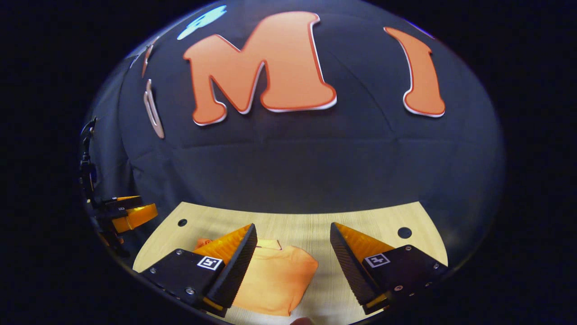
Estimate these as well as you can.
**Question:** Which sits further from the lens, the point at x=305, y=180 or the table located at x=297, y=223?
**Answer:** The table located at x=297, y=223, it's more distant.

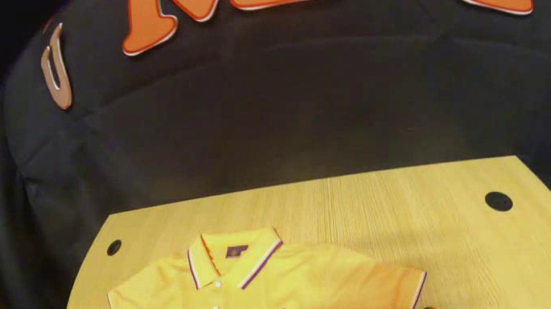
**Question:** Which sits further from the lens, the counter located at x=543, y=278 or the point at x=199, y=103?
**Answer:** The point at x=199, y=103, it's more distant.

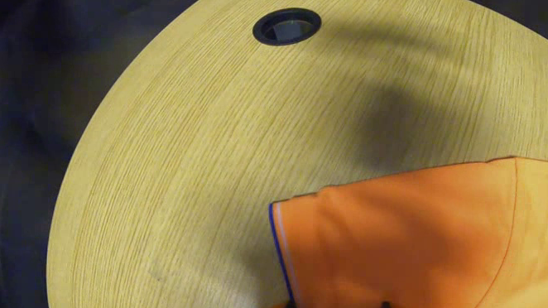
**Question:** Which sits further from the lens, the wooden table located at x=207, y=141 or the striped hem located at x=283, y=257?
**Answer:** The wooden table, it's more distant.

